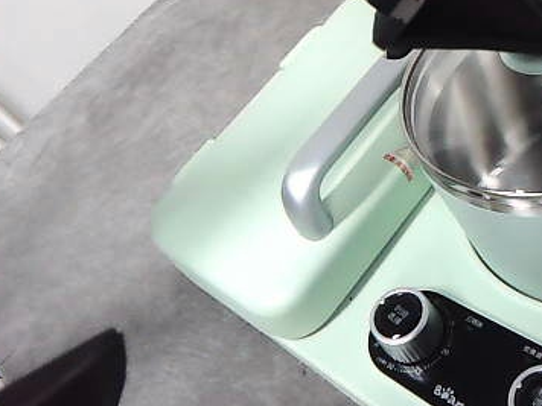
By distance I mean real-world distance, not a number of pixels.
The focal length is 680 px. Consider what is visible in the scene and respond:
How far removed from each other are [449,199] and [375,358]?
0.10 metres

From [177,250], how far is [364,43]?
0.19 meters

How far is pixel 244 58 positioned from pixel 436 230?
16.00 inches

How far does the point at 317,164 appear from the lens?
1.218 feet

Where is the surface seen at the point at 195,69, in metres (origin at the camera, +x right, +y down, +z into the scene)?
(-0.083, -0.149, 0.775)

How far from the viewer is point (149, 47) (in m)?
0.87

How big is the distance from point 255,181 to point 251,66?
30.3cm

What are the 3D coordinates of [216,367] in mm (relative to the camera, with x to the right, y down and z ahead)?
(-37, 114, 487)

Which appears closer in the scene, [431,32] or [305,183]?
[431,32]

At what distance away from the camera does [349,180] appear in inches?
15.11

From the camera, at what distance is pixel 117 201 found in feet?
2.24

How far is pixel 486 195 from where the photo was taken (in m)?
0.27

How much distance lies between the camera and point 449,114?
1.090 feet

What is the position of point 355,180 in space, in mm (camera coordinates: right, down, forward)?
(48, -13, 385)

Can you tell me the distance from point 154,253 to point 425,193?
11.06 inches

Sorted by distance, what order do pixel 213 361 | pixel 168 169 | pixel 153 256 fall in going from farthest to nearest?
pixel 168 169 > pixel 153 256 > pixel 213 361

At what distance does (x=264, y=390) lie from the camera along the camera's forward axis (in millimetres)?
453

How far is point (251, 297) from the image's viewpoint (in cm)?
38.8

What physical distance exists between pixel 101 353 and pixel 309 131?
1.110ft

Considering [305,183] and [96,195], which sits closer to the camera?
[305,183]

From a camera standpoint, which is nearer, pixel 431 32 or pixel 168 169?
pixel 431 32

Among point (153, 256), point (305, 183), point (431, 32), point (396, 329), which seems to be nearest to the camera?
point (431, 32)

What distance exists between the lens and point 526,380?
0.29m
